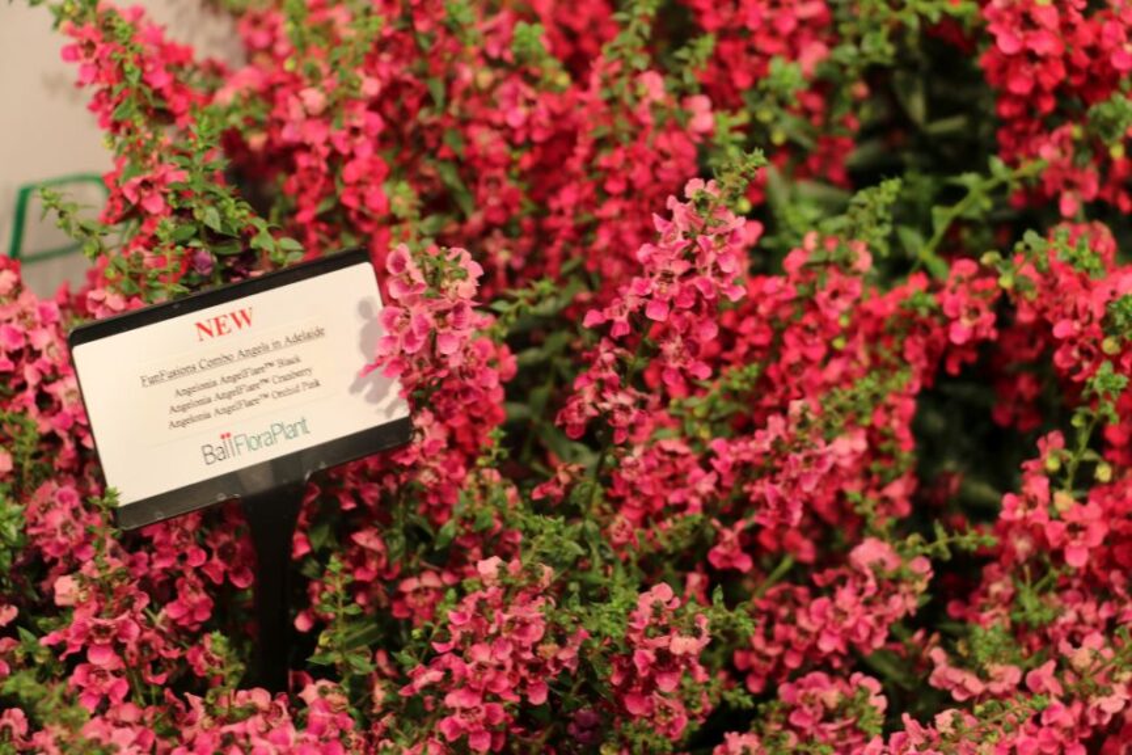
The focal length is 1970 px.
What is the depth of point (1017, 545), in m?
1.014
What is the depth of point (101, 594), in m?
0.858
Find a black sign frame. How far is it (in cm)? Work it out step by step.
Pixel: (262, 471)
Opposite edges: (170, 518), (343, 251)
Span in the image = √((343 - 170)² + (518 - 251)²) = 318 px
Physical span ≈ 14.0 cm
Distance = focal length × physical span / span in the image = 1970 × 14.0 / 318 = 86.7 cm
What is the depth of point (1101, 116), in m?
1.110
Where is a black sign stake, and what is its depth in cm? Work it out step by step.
Pixel: (241, 410)
Opposite edges: (245, 682), (300, 265)
Span in the image = √((300 - 245)² + (682 - 265)²) = 421 px
Physical span ≈ 18.5 cm
Distance = focal length × physical span / span in the image = 1970 × 18.5 / 421 = 86.6 cm
